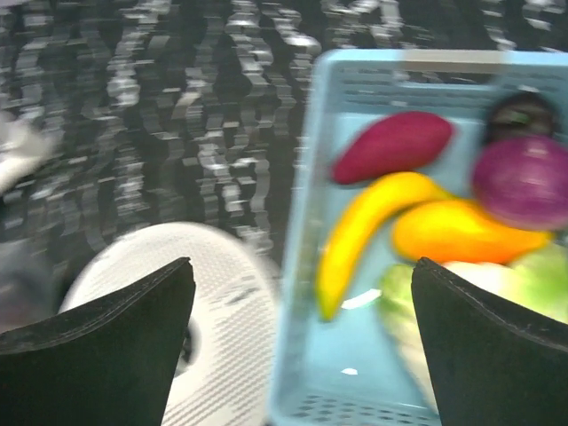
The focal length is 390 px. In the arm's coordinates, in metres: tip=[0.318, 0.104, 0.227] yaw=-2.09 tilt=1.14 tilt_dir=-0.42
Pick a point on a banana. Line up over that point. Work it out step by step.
Banana: at (365, 226)
Going straight down, the gripper lands at: (348, 295)
Error right in the picture: about 0.019 m
Error up in the picture: about 0.056 m
Picture right, in the arm's axes = (cos(yaw), sin(yaw)) = (cos(-2.09), sin(-2.09)) = (-0.496, -0.868)
Picture up, in the arm's axes = (-sin(yaw), cos(yaw)) = (0.868, -0.496)
Move = error right * picture right + error up * picture up = 0.019 * (-0.496, -0.868) + 0.056 * (0.868, -0.496) = (0.039, -0.044) m
New position = tip + move = (0.318, 0.104) + (0.039, -0.044) = (0.357, 0.060) m
Length of the move = sqrt(0.039^2 + (-0.044)^2) = 0.059 m
Lined up already (within 0.02 m)? 0.059 >= 0.02, so no
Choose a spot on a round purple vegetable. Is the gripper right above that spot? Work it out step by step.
Round purple vegetable: at (532, 182)
Going straight down, the gripper lands at: (348, 295)
Error right in the picture: about 0.127 m
Error up in the picture: about 0.062 m
Picture right, in the arm's axes = (cos(yaw), sin(yaw)) = (cos(-2.09), sin(-2.09)) = (-0.496, -0.868)
Picture up, in the arm's axes = (-sin(yaw), cos(yaw)) = (0.868, -0.496)
Move = error right * picture right + error up * picture up = 0.127 * (-0.496, -0.868) + 0.062 * (0.868, -0.496) = (-0.009, -0.141) m
New position = tip + move = (0.318, 0.104) + (-0.009, -0.141) = (0.309, -0.037) m
Length of the move = sqrt((-0.009)^2 + (-0.141)^2) = 0.141 m
Lined up (within 0.02 m)? 0.141 >= 0.02, so no
